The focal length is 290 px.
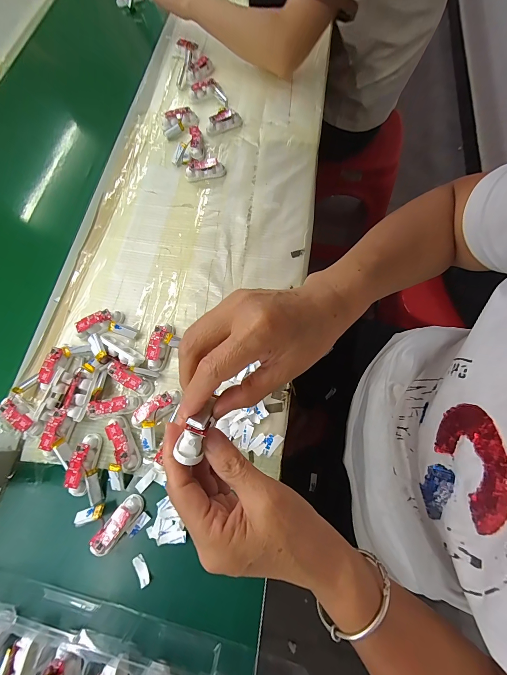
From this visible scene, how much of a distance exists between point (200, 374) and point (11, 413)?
286mm

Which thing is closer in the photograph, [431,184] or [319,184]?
[319,184]

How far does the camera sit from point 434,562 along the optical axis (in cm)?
32.1

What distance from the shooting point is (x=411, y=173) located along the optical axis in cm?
139.0

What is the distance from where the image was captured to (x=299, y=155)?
1.512 feet

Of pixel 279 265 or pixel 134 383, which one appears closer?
pixel 134 383

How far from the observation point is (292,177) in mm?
444

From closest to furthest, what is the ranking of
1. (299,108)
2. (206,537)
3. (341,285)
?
(206,537) → (341,285) → (299,108)

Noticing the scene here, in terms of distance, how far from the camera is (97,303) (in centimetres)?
39.8

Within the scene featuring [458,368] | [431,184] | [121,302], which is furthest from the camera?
[431,184]

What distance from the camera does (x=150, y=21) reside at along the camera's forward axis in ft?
2.301

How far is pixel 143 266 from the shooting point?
16.32 inches

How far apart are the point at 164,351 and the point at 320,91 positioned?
536mm

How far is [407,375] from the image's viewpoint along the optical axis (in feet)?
1.230

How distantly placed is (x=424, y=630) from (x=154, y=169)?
2.033 ft

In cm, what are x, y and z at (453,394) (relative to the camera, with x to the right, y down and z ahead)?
(18.0, 5.1, 26.4)

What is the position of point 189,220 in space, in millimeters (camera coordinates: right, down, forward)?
(-96, -175, 437)

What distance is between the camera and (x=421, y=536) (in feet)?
1.062

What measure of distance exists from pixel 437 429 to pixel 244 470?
195 mm

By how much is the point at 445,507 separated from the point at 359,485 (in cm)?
14.9

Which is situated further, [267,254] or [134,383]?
[267,254]

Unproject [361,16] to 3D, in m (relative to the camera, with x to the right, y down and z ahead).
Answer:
(0.200, -0.597, 0.545)

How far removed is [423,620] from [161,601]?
9.02 inches
